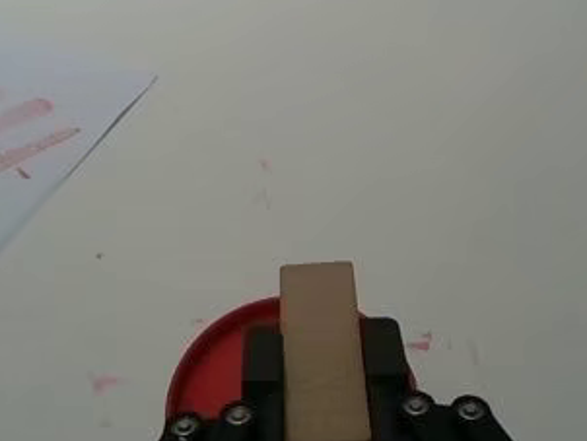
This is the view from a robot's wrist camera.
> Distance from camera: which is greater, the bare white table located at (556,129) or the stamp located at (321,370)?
bare white table
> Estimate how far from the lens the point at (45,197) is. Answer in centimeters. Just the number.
26.2
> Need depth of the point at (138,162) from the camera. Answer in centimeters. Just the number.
26.8
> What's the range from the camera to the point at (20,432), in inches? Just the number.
8.1
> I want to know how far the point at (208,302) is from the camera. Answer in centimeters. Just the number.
23.0
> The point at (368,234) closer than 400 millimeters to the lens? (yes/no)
Yes
